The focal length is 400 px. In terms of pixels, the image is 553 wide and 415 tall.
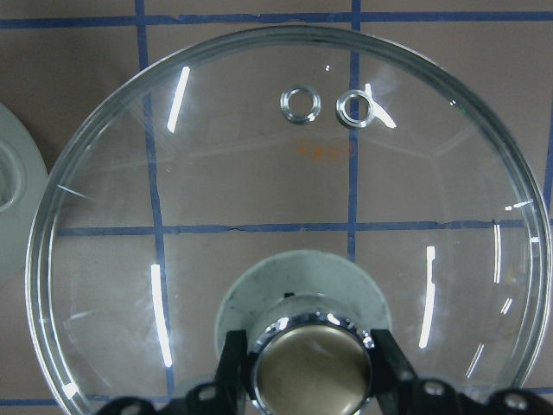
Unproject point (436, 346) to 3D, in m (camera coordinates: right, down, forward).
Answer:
(0.179, 0.157, 0.453)

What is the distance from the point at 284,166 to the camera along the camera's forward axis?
1.557 ft

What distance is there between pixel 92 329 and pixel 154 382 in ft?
0.332

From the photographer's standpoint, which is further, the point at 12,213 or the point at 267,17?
the point at 267,17

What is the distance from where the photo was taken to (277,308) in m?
0.143

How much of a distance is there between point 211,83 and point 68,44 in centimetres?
16.8

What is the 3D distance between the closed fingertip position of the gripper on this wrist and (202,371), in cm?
39.1

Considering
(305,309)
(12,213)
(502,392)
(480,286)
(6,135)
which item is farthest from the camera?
(480,286)

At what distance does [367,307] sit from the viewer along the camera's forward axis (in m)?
0.154

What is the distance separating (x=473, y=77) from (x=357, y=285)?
1.312 ft

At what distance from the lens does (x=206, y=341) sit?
0.502m

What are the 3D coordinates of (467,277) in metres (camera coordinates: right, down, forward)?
(0.220, 0.082, 0.469)

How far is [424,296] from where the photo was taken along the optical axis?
0.480m

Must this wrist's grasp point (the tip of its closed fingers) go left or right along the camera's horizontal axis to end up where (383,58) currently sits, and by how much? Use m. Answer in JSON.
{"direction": "right", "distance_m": 0.035}

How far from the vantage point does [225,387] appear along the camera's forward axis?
11.4 centimetres

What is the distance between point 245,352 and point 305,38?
0.132 m

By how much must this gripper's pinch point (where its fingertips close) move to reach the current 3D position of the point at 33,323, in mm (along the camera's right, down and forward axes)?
(-124, -4, 23)

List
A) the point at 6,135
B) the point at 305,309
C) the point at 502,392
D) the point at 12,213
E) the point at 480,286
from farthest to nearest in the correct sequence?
the point at 480,286
the point at 6,135
the point at 12,213
the point at 305,309
the point at 502,392

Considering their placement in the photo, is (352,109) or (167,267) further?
(167,267)

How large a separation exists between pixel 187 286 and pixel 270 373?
15.14 inches

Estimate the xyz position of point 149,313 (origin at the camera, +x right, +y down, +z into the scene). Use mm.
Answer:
(-158, 129, 490)

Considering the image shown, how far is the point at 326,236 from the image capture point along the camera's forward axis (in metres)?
0.493

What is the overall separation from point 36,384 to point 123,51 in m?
0.445

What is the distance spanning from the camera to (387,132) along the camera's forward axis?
456 mm

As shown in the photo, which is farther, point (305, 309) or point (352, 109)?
point (352, 109)

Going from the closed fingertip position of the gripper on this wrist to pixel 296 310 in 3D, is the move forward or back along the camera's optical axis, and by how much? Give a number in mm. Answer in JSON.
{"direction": "back", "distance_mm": 25}

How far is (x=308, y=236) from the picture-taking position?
1.617 ft
